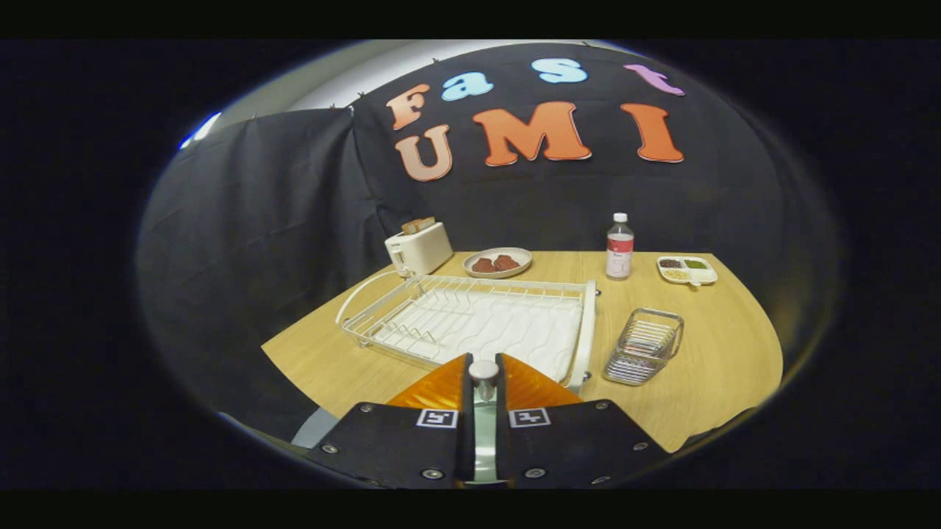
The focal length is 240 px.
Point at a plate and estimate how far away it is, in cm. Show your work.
Position in the image: (520, 254)
Endpoints: (463, 262), (531, 262)
Span in pixels = 531 − 463 = 68 px
Physical span ≈ 21.0 cm
Distance = focal length × physical span / span in pixels = 240 × 21.0 / 68 = 74.1 cm
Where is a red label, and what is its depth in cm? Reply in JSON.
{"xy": [622, 247], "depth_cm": 44.1}
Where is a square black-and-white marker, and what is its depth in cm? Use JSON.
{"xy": [436, 417], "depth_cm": 7.2}
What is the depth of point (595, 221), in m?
0.781
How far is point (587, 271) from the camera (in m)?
0.566
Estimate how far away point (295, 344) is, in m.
0.467
